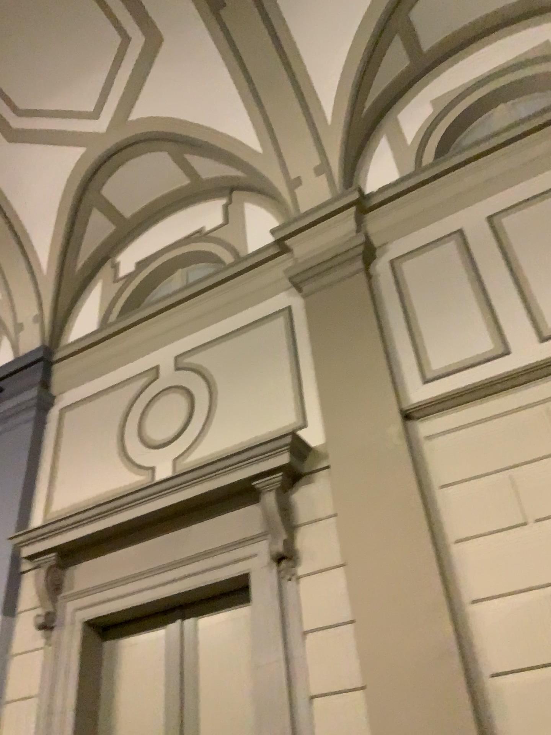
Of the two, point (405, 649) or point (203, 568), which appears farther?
point (203, 568)

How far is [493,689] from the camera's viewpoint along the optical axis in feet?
10.2

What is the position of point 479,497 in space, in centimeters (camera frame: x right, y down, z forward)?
(121, 80, 362)

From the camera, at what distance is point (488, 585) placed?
132 inches

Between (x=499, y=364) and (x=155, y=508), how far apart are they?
2667 mm

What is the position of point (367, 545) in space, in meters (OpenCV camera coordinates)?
(0.56, 1.12, 3.71)

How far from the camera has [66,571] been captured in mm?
4992

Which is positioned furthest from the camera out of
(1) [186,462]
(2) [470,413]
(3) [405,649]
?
(1) [186,462]

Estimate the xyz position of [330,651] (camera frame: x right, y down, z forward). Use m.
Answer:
(0.33, 1.72, 3.62)

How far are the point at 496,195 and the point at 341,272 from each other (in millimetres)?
1317

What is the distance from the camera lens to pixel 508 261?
4.36 metres

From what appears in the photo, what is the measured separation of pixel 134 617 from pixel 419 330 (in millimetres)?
3069

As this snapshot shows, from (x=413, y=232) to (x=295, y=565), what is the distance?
2749mm

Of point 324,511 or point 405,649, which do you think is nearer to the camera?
point 405,649

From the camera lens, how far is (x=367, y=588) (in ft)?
11.8

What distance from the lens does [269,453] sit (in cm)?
428

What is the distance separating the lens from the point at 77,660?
4.61 m

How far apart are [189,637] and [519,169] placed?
4295 millimetres

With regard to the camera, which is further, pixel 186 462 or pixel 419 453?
pixel 186 462

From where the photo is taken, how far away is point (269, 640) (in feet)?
13.3

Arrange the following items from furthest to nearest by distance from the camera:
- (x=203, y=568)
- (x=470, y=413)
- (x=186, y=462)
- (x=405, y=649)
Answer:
(x=186, y=462) → (x=203, y=568) → (x=470, y=413) → (x=405, y=649)

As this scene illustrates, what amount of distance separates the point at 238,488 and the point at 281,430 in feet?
1.91

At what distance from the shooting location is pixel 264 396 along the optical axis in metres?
4.97
